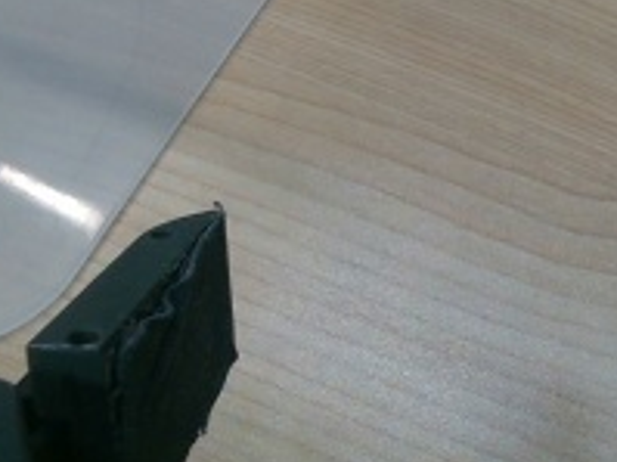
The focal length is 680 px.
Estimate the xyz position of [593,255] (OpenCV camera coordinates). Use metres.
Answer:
(0.066, 0.006, 0.149)

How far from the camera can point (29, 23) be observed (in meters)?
0.195

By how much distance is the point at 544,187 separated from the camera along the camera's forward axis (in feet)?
0.515

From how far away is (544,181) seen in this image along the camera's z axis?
15.8cm

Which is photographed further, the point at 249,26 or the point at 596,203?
the point at 249,26

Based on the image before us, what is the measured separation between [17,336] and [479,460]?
10.2 cm

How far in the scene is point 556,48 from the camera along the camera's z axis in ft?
0.568

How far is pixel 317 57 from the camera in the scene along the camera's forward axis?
180 mm

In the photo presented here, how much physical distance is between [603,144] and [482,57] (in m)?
0.040

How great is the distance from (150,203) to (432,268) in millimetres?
69

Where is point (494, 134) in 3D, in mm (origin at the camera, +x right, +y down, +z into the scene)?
(47, -24, 165)

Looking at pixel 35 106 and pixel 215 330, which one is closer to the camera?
pixel 215 330

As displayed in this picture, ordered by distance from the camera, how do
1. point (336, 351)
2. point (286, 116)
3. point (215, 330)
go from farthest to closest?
1. point (286, 116)
2. point (336, 351)
3. point (215, 330)

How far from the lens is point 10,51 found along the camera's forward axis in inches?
7.54

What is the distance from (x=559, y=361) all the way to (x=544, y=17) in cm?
9.6

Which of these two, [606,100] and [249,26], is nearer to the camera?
[606,100]

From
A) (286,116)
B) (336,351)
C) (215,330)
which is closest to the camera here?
(215,330)

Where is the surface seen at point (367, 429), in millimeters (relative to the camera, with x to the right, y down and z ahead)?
(13, 41, 140)

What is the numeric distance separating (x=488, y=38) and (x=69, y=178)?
11.3 centimetres

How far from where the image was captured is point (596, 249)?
0.488ft

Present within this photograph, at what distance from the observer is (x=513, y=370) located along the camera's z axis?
14.1cm

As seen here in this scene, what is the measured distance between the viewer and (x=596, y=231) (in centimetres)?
15.1
